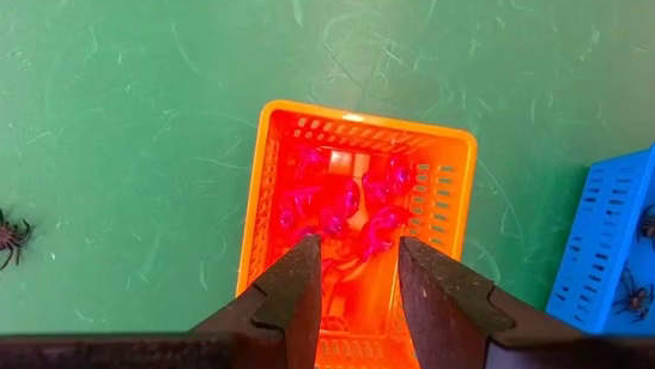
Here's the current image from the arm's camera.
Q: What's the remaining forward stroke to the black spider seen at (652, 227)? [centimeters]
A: Approximately 15.8 cm.
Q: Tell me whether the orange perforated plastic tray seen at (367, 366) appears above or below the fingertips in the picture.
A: Below.
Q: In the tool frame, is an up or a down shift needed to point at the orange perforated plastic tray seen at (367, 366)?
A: Down.
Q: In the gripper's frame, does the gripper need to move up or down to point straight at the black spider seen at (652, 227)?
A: Down.
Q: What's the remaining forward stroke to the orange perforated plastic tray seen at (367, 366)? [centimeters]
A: Approximately 8.3 cm.
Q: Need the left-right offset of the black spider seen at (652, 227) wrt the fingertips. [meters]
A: Right by 0.228 m.
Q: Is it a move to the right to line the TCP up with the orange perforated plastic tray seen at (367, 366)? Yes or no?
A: Yes.
